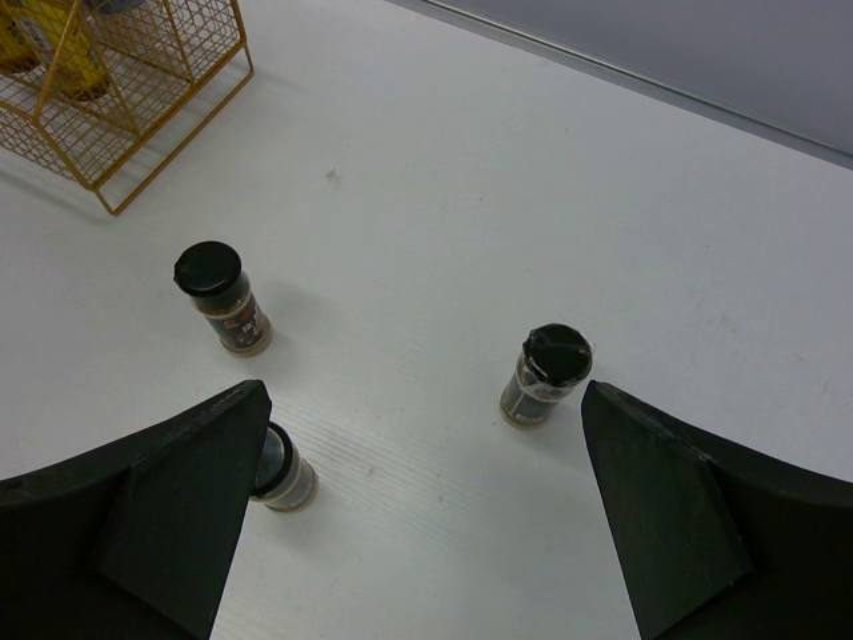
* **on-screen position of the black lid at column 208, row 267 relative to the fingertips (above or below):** above
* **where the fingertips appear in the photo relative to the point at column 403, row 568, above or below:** above
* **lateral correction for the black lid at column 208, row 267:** left
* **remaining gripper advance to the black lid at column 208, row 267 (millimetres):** 155
